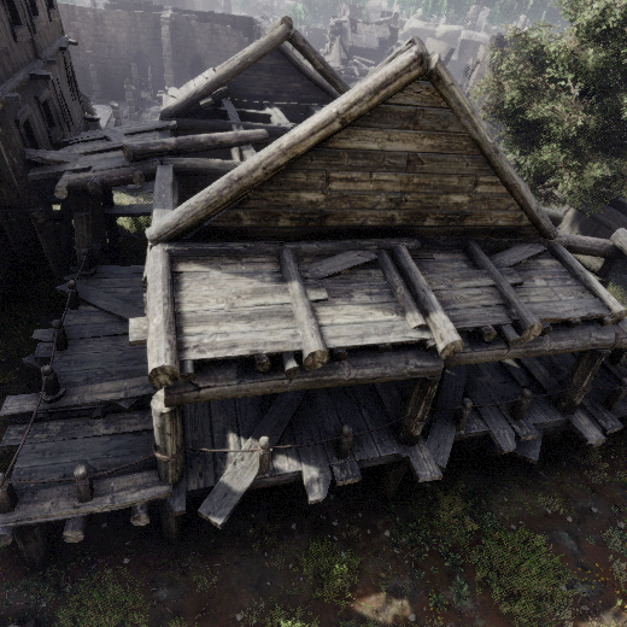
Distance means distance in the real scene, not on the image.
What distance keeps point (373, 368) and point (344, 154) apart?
361 cm

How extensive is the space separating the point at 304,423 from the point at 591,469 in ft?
24.5

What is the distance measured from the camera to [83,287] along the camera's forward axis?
33.6 feet

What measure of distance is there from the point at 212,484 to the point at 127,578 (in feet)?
8.17

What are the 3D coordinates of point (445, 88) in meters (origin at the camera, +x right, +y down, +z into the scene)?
(2.08, -3.57, 6.36)

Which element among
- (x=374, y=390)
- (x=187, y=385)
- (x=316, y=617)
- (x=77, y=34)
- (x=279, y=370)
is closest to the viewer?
(x=187, y=385)

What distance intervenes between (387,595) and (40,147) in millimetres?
14411

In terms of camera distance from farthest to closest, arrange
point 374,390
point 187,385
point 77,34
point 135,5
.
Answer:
point 135,5
point 77,34
point 374,390
point 187,385

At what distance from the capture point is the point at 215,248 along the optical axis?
6692mm

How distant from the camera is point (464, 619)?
22.5 ft

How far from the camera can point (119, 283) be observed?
1071cm

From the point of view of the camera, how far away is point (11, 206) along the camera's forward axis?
1034 cm

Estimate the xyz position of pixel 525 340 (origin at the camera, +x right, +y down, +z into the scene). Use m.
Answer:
(3.86, 0.51, 7.27)

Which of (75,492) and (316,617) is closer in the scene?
(75,492)

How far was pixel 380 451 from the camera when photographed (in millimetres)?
7569

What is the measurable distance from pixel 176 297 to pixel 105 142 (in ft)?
27.3

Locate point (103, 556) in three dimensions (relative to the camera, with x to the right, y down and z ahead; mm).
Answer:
(-3988, 4596, 6967)

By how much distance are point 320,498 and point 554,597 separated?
4.82m

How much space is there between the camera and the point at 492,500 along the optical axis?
892 centimetres

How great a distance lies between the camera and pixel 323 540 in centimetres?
787

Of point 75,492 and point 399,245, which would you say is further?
point 399,245

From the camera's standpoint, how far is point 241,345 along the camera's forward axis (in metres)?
5.67

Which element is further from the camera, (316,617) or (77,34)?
(77,34)
